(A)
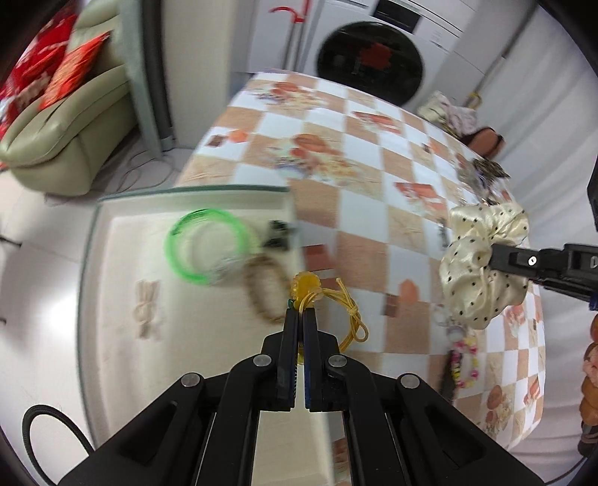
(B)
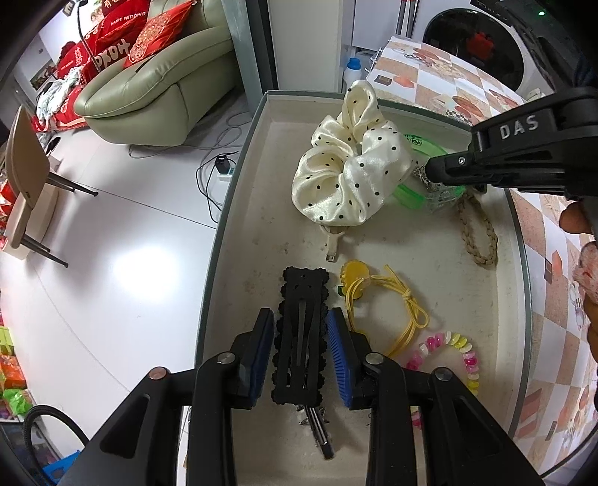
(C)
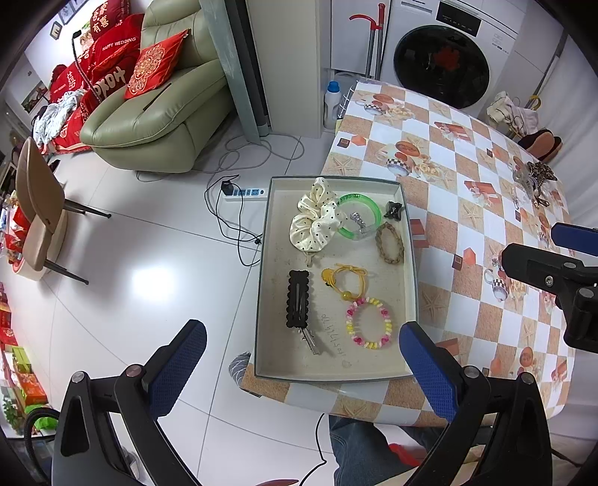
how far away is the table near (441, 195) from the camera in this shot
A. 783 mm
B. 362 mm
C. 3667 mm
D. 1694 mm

B.

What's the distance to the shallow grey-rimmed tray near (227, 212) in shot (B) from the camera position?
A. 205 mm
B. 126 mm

B.

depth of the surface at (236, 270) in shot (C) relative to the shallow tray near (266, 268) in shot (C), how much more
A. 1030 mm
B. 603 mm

B.

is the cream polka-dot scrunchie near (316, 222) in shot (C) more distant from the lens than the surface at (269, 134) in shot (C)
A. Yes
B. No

B.

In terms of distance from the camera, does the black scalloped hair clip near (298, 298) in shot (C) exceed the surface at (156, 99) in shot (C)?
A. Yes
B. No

B.

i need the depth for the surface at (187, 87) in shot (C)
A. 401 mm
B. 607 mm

B.

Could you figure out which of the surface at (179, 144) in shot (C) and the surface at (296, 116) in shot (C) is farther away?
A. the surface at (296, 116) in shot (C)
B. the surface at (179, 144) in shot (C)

A.

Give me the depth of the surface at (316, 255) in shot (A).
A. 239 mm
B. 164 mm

A.

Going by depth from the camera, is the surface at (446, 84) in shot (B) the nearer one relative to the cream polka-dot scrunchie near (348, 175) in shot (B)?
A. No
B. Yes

A.

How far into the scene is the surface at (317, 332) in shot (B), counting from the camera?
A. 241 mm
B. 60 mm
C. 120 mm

C.

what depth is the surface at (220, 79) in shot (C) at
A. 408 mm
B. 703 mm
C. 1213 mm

B.

